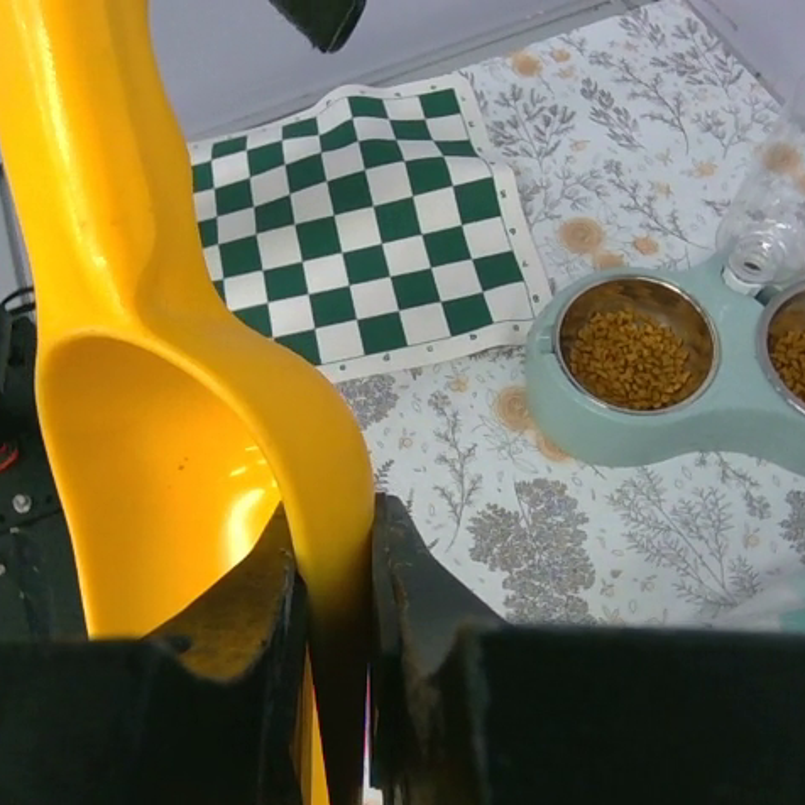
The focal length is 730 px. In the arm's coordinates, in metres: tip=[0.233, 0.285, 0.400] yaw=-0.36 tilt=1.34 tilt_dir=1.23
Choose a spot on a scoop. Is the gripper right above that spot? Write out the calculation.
Scoop: pixel (198, 427)
Where the gripper would land: (342, 504)
Offset right in the picture ≈ -0.027 m
Offset up in the picture ≈ 0.011 m
Picture right, in the arm's axes = (cos(yaw), sin(yaw)) = (cos(-0.36), sin(-0.36)) = (0.936, -0.352)
Picture up, in the arm's axes = (-sin(yaw), cos(yaw)) = (0.352, 0.936)
Move = offset right * picture right + offset up * picture up = -0.027 * (0.936, -0.352) + 0.011 * (0.352, 0.936) = (-0.021, 0.020) m
New position = tip + move = (0.233, 0.285) + (-0.021, 0.020) = (0.212, 0.305) m
Distance to move = sqrt((-0.021)^2 + 0.020^2) = 0.029 m
Lined up (within 0.02 m)? 0.029 >= 0.02, so no
